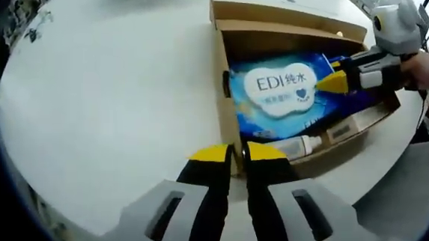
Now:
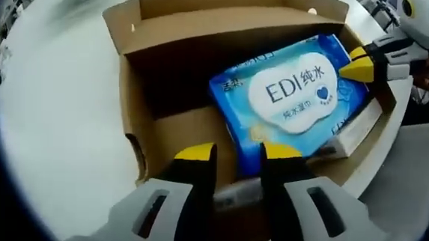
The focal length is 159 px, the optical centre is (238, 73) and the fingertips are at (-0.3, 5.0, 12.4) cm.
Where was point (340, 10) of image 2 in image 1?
[360, 33]
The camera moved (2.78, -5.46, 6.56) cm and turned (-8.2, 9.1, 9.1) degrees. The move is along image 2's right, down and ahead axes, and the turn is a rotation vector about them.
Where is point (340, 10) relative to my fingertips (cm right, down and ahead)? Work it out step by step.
In image 1: (360, 33)
Lens distortion: too large to triangulate
Depth by eye ≈ 21.4 cm
Right of the camera ≈ 17.3 cm
Down from the camera ≈ -10.7 cm
Offset = (right, down, depth) − fingertips = (17.3, -10.7, 21.4) − (-0.3, 5.0, 12.4) = (17.6, -15.7, 9.0) cm
Would the fingertips close on that exact spot? no
